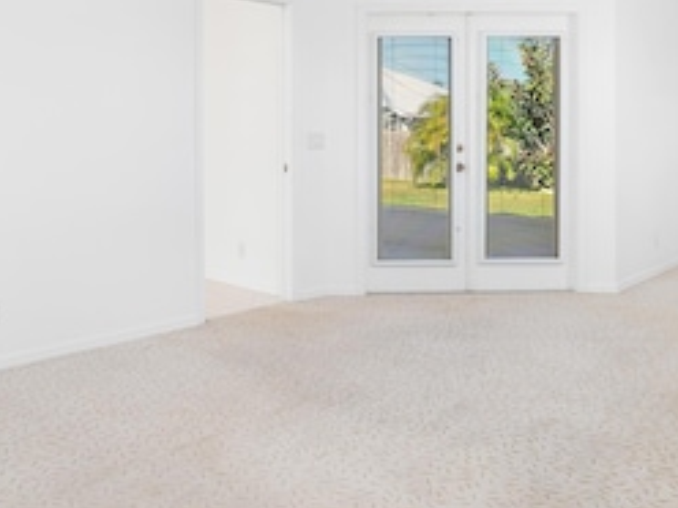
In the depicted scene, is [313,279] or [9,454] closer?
[9,454]

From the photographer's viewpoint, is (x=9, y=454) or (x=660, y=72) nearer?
(x=9, y=454)

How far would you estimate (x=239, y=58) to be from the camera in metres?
6.66

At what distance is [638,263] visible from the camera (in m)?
7.69

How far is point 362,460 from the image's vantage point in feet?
12.0

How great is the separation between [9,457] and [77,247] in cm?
163

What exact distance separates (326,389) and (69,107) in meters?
2.09

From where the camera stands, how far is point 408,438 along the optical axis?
154 inches

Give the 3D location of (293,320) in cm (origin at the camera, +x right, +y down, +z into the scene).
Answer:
(-32, 43, 599)

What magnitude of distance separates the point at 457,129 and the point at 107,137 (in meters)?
3.02

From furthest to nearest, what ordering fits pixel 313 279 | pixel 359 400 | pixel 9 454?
pixel 313 279
pixel 359 400
pixel 9 454

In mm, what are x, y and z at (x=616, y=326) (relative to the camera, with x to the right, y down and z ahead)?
(1827, 452, 6090)

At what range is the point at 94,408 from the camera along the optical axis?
163 inches

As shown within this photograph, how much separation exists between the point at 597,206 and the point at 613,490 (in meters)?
4.01

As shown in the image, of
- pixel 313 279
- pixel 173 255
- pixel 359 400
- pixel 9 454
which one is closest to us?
pixel 9 454

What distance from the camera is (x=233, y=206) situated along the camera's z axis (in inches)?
273

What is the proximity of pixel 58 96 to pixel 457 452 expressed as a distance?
2.79m

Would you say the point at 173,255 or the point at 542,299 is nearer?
the point at 173,255

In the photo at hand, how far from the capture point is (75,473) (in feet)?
11.2

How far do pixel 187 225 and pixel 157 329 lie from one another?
675 mm

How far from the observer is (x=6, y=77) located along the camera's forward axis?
173 inches

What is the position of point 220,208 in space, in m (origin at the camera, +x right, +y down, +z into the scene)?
(-0.98, -0.38, 7.08)

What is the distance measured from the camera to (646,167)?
776cm
